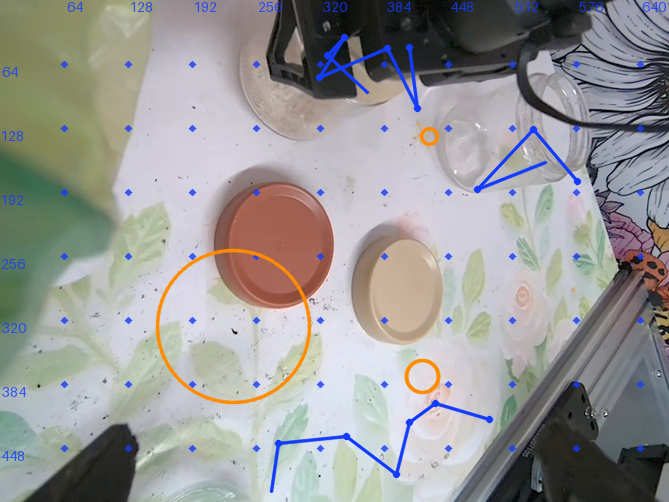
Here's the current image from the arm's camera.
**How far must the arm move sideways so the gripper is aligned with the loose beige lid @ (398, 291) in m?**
About 0.045m to the right, I think.

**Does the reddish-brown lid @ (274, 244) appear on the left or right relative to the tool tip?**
Hmm, left.

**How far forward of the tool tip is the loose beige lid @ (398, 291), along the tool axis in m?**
Around 0.214m to go.

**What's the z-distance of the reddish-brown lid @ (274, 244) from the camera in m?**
0.284m.

